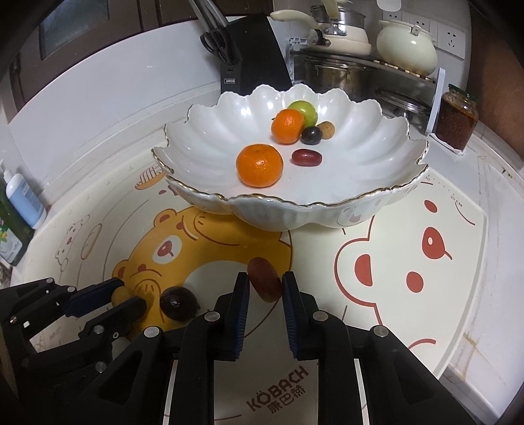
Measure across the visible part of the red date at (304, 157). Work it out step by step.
Real size ≈ 3.4 cm
Edge pixels: (291, 157), (322, 157)
Size in the image = 322 − 291 = 31 px
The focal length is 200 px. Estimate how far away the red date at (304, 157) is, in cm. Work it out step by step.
Depth = focal length × real size ÷ size in the image = 200 × 3.4 ÷ 31 = 21.9 cm
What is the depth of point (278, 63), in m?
0.35
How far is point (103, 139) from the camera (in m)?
0.30
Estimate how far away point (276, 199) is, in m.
0.10
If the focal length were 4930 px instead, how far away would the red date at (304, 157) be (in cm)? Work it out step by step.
Depth = focal length × real size ÷ size in the image = 4930 × 3.4 ÷ 31 = 540.7 cm
